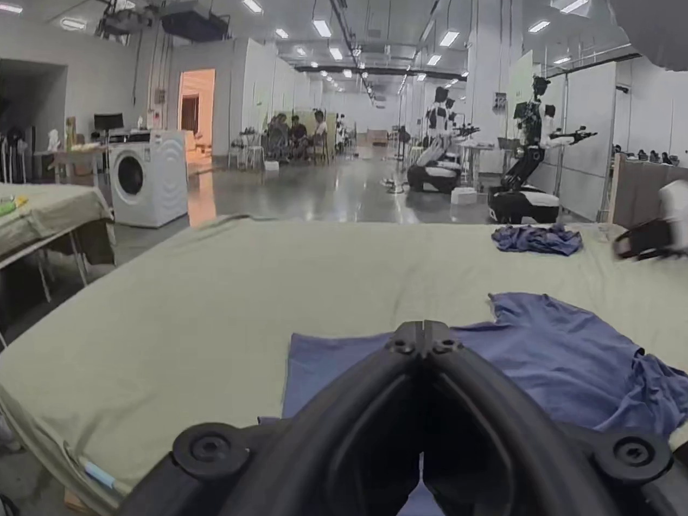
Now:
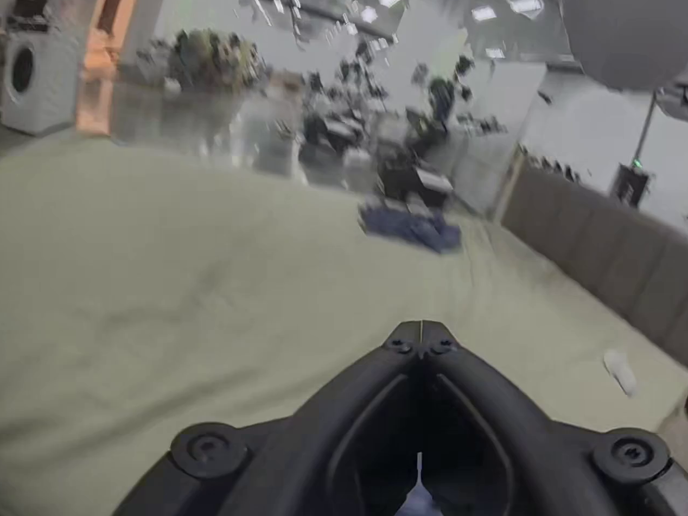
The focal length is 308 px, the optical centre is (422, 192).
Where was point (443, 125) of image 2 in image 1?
[537, 145]
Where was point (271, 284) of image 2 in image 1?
[445, 300]
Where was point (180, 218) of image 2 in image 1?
[351, 267]
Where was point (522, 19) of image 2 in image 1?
[575, 19]
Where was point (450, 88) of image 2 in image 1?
[534, 109]
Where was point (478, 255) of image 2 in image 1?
[600, 250]
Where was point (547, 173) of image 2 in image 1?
[644, 164]
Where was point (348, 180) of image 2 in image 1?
[459, 216]
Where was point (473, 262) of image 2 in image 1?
[597, 257]
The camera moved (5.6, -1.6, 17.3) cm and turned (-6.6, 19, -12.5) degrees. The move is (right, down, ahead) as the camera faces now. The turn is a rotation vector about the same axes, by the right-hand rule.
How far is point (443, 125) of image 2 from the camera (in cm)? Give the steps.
In image 1: (537, 145)
Lens distortion: small
With the camera's turn undone = (537, 145) rotated by (6.6, -19, 12.5) degrees = (442, 127)
Parallax in y = 127 − 125 = 2 px, too small to triangulate
Depth by eye ≈ 292.5 cm
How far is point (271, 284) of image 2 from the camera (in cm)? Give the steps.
In image 1: (445, 300)
Lens distortion: too large to triangulate
Depth by eye ≈ 50.9 cm
